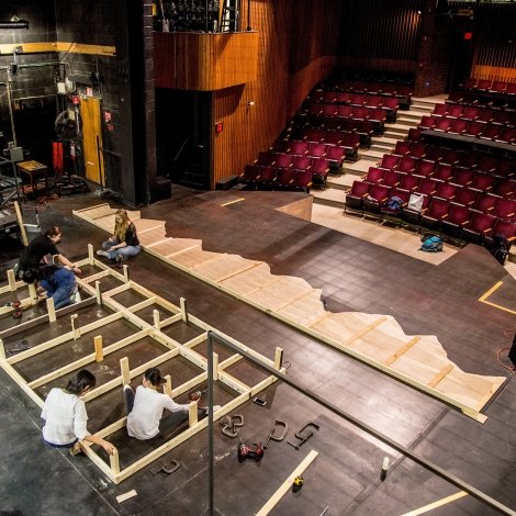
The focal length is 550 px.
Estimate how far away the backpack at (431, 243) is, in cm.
971.1
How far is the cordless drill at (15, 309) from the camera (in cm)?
680.5
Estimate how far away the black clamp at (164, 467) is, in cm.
473.0
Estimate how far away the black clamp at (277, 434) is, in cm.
507.8
